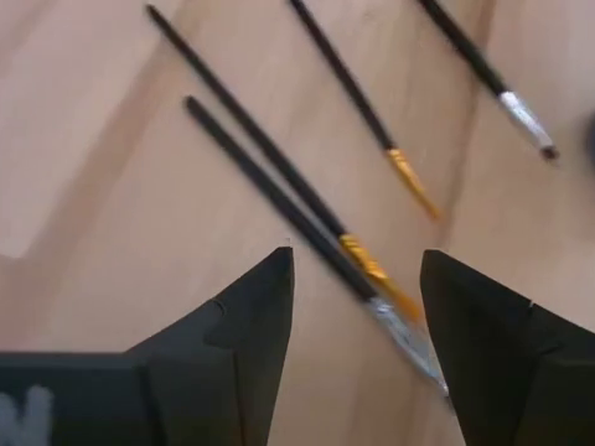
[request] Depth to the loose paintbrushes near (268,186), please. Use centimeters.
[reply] 15.3 centimeters
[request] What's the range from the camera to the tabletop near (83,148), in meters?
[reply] 0.154 meters
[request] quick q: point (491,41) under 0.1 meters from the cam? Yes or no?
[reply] no
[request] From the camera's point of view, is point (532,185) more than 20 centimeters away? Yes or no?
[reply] no
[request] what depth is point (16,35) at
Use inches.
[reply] 6.7 inches
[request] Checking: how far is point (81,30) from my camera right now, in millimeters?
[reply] 172 millimeters
